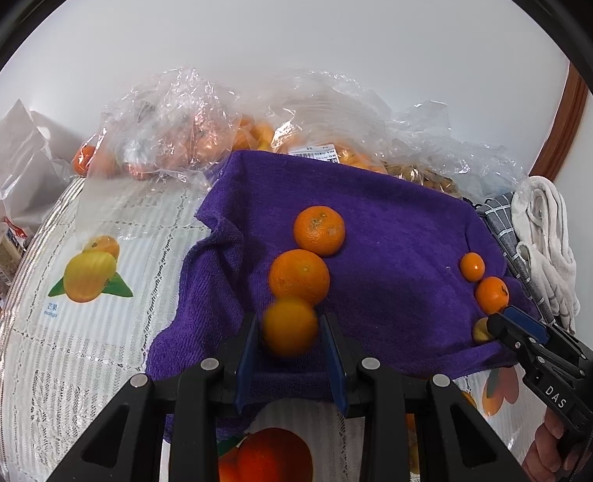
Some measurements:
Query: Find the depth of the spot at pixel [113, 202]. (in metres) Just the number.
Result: 0.189
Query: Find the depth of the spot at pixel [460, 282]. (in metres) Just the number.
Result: 0.210
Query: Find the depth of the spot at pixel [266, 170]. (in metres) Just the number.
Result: 0.225
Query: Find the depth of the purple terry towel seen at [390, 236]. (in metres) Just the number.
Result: 0.232
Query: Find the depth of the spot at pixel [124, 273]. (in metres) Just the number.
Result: 0.146
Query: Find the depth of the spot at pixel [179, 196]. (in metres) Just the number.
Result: 0.212
